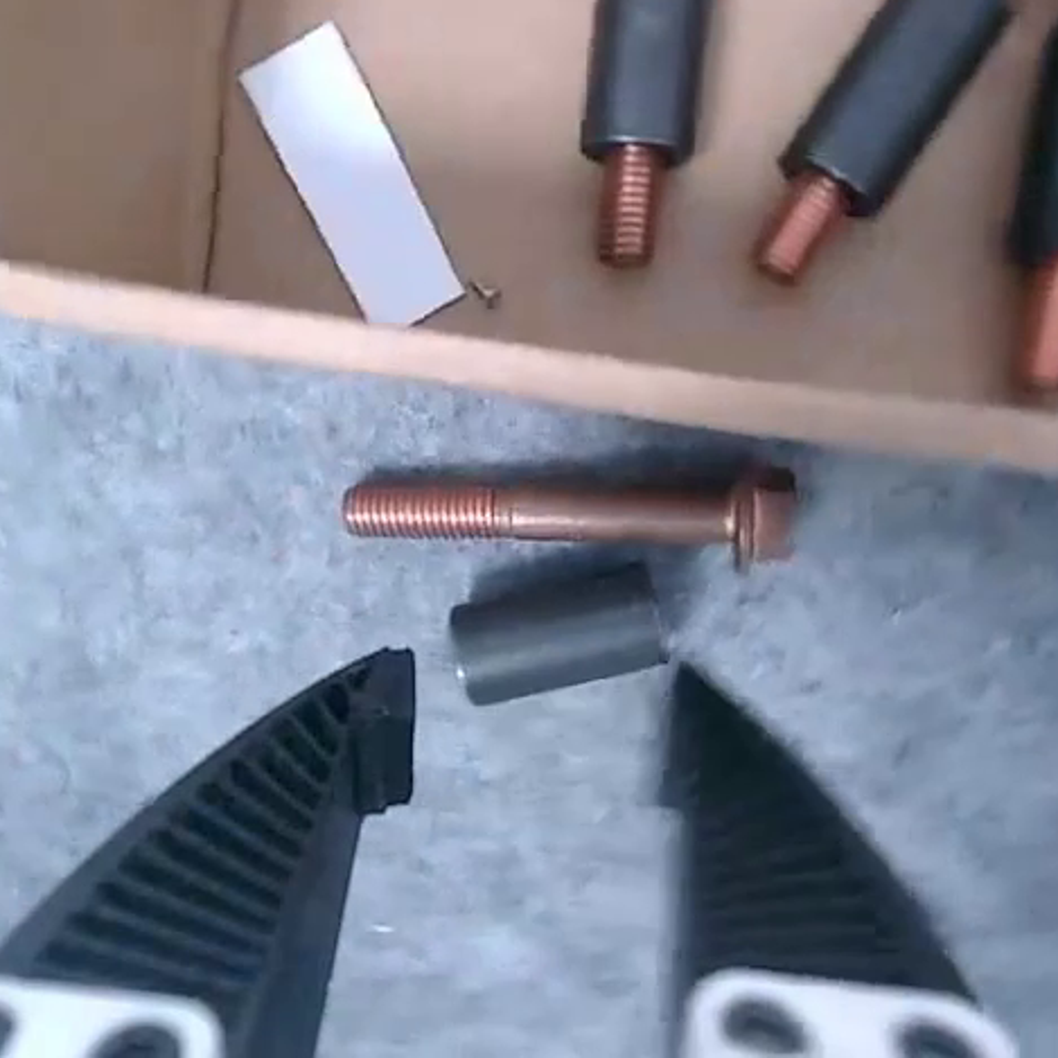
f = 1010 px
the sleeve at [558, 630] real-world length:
3.4 cm.
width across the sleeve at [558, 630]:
1.7 cm.
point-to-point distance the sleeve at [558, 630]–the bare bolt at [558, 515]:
1.9 cm.
